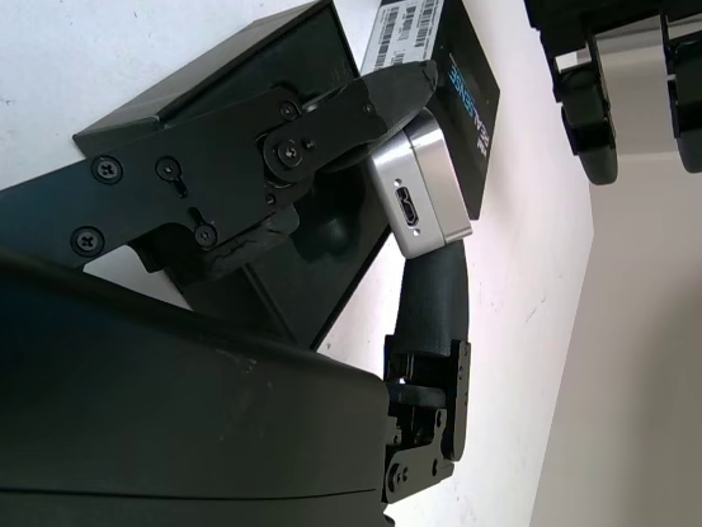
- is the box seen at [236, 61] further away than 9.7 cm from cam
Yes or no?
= Yes
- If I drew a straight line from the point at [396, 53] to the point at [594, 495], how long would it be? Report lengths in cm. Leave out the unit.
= 86.0
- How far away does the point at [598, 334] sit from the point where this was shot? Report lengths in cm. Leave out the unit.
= 94.8
